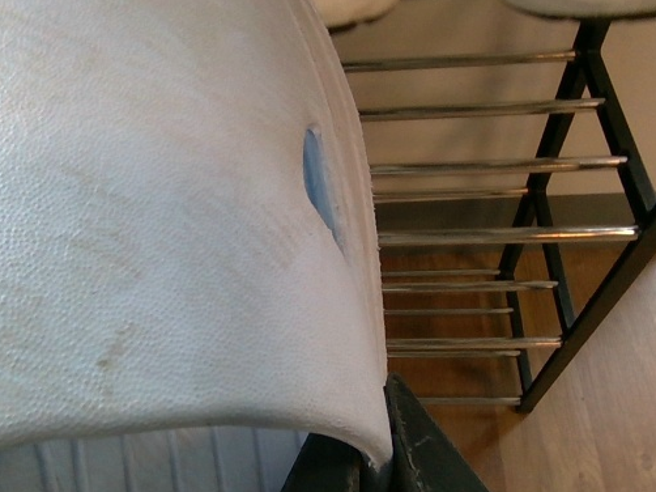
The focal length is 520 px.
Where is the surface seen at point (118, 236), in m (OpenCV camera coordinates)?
(-0.024, -0.001, 0.060)

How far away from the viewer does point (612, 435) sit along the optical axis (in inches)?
25.34

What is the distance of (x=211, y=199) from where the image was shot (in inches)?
2.57

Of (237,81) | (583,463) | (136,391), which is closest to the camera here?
(136,391)

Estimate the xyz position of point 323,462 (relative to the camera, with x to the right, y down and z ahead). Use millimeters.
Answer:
(-1, 29, 68)

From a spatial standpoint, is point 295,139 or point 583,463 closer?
point 295,139

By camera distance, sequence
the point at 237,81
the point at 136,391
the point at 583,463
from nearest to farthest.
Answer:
the point at 136,391 → the point at 237,81 → the point at 583,463

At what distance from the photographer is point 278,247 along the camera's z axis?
0.068m

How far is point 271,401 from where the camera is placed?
2.38 inches

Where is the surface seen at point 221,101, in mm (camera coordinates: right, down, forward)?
(-15, -20, 75)

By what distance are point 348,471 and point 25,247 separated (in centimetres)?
4.8

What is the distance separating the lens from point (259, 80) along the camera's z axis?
0.274 feet

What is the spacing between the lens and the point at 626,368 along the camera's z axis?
0.691 m

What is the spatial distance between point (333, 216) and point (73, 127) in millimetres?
38

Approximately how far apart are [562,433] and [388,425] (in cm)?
67.9

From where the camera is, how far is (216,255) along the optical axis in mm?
63

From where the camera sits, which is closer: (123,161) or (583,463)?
(123,161)

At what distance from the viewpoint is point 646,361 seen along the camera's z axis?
69.3cm

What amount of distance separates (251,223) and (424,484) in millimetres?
41

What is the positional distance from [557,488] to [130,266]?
27.49 inches

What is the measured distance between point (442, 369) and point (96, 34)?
0.698 metres

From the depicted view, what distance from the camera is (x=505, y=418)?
0.670m

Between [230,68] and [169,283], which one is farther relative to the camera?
[230,68]
